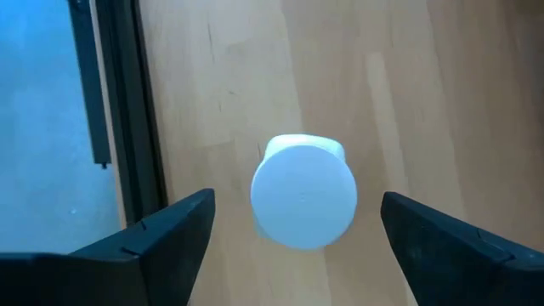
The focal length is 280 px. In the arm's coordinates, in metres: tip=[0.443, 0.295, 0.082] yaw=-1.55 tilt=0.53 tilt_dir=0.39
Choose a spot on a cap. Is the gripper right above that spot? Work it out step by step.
Cap: at (303, 191)
Spot straight below the gripper: (299, 203)
Error right in the image ~ 0.002 m
Error up in the image ~ 0.005 m
Image right, in the arm's axes = (cos(yaw), sin(yaw)) = (cos(-1.55), sin(-1.55)) = (0.021, -1.000)
Image up, in the arm's axes = (-sin(yaw), cos(yaw)) = (1.000, 0.021)
Move = error right * image right + error up * image up = 0.002 * (0.021, -1.000) + 0.005 * (1.000, 0.021) = (0.005, -0.002) m
New position = tip + move = (0.443, 0.295) + (0.005, -0.002) = (0.448, 0.293) m
Distance to move = sqrt(0.005**2 + (-0.002)**2) = 0.005 m
Lined up (within 0.02 m)? 0.005 < 0.02, so yes
